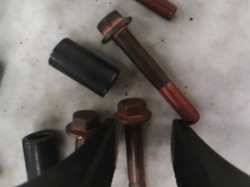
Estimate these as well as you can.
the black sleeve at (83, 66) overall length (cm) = 3.5
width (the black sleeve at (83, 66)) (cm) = 1.7
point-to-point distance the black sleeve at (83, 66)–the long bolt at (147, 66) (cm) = 3.3
